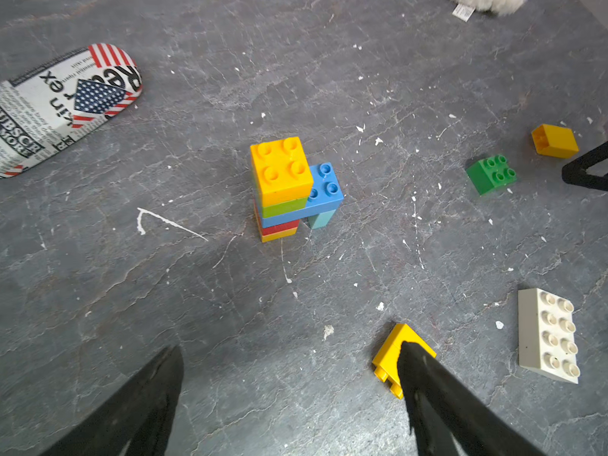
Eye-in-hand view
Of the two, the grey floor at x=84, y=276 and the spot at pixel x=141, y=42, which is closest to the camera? The grey floor at x=84, y=276 is the nearer one.
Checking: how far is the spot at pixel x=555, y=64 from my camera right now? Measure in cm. Looks like 39cm.
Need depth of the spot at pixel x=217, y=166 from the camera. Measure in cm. 25cm, roughly.
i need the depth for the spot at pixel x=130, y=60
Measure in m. 0.24m or so.
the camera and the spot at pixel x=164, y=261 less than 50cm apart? Yes
